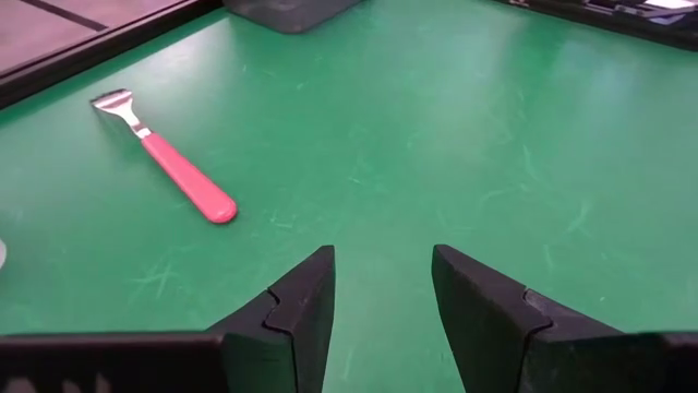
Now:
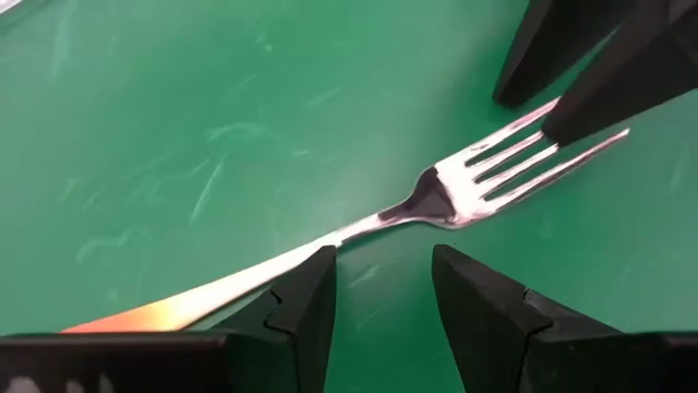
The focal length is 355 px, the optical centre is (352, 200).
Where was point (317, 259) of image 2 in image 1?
on the gripper
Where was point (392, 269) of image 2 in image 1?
out of view
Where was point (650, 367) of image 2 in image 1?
on the gripper
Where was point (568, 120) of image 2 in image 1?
moved
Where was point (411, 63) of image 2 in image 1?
out of view
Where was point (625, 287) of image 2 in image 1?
out of view
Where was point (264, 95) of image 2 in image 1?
out of view
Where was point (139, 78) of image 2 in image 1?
out of view
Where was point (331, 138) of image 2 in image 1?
out of view
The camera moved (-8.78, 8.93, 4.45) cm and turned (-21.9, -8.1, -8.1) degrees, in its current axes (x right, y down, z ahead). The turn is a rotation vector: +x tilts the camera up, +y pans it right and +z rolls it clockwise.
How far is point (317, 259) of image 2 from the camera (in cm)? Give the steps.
In image 1: it moves with the camera, so can't triangulate
Depth by eye: about 9.4 cm
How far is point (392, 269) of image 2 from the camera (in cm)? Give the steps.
In image 1: out of view, so can't triangulate
Depth by eye: about 12.2 cm
